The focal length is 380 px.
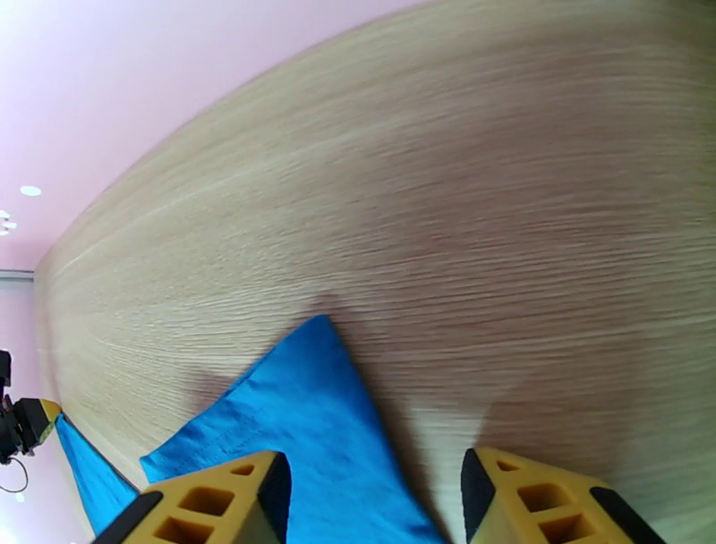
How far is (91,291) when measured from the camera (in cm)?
23.3

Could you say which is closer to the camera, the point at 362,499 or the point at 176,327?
the point at 362,499

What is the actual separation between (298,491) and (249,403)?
1.48 inches

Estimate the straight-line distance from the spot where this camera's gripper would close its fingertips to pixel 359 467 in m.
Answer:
0.019

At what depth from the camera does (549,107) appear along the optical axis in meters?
0.080

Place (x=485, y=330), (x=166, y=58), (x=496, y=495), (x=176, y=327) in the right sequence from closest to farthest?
(x=496, y=495) < (x=485, y=330) < (x=166, y=58) < (x=176, y=327)

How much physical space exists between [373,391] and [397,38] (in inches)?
4.34

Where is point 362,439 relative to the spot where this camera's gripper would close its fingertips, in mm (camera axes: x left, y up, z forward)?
(4, 2, 15)

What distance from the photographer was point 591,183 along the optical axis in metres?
0.076

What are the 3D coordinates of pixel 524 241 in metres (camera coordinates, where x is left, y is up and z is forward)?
(-0.037, 0.009, 0.085)

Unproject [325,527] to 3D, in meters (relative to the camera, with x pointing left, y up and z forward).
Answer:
(0.016, -0.089, 0.113)

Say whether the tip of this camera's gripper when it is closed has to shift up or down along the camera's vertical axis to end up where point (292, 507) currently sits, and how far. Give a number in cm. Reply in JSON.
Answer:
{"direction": "down", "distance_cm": 3.6}

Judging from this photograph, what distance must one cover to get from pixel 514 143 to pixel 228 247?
0.351 ft

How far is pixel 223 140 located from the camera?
143mm

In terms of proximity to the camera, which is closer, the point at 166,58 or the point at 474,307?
the point at 474,307

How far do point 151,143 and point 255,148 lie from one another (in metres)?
0.098

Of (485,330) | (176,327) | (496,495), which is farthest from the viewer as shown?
(176,327)

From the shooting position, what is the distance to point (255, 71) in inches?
5.27

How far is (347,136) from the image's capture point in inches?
4.37

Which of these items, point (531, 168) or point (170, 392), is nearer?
point (531, 168)

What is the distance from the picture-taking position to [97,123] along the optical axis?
0.468 feet

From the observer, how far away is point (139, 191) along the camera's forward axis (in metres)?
0.186

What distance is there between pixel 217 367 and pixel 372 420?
0.240 ft

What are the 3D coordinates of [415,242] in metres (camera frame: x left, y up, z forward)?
(-0.012, 0.010, 0.099)

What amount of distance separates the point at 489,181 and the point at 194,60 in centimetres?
12.4

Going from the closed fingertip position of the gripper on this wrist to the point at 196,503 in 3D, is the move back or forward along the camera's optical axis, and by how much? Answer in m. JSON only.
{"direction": "back", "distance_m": 0.025}

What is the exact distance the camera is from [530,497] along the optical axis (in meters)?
0.069
